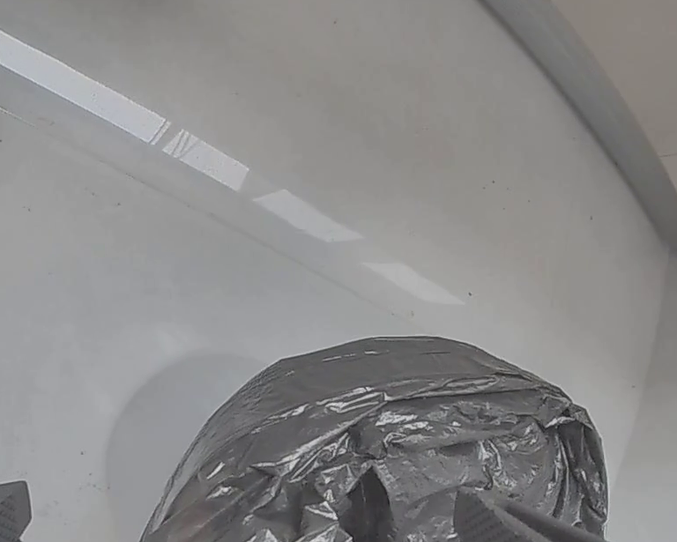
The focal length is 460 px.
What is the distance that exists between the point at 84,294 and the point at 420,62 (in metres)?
0.44

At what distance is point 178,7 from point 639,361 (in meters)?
1.02

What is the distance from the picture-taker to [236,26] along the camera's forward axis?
379 millimetres

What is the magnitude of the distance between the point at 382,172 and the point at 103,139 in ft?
0.91

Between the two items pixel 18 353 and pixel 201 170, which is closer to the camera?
pixel 18 353

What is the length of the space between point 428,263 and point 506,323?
0.547 ft

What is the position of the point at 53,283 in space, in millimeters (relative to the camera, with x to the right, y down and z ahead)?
(-209, 9, 292)

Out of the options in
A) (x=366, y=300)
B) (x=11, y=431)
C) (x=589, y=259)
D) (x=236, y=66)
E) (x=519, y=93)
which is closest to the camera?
(x=11, y=431)

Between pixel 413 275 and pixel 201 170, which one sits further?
pixel 413 275

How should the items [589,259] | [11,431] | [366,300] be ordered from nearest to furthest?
[11,431], [366,300], [589,259]

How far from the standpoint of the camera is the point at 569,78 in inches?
26.13

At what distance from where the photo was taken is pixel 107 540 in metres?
0.31

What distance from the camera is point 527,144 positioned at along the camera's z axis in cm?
63.0

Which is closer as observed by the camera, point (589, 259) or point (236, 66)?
point (236, 66)

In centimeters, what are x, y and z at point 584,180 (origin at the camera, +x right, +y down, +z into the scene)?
(41.3, -14.7, 72.8)

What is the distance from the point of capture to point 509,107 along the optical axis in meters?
0.61

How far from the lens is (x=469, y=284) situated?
55.1 cm

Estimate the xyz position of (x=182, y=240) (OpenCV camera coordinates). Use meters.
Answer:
(-0.125, -0.025, 0.352)

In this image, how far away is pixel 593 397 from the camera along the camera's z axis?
760mm

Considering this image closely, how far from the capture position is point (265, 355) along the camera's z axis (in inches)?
15.58

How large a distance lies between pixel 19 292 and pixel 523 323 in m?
0.59

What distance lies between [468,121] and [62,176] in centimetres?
46.5

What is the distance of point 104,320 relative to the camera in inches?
12.40
